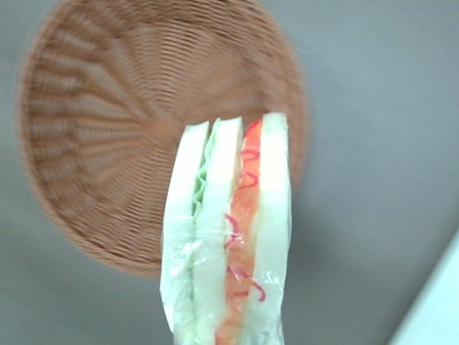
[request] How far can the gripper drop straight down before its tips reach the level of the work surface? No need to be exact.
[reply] approximately 25 centimetres
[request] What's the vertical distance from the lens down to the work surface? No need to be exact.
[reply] approximately 40 centimetres
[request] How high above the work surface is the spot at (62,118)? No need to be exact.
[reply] approximately 2 centimetres
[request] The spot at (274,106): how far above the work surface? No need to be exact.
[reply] approximately 3 centimetres
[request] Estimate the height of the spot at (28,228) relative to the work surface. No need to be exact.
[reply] approximately 0 centimetres
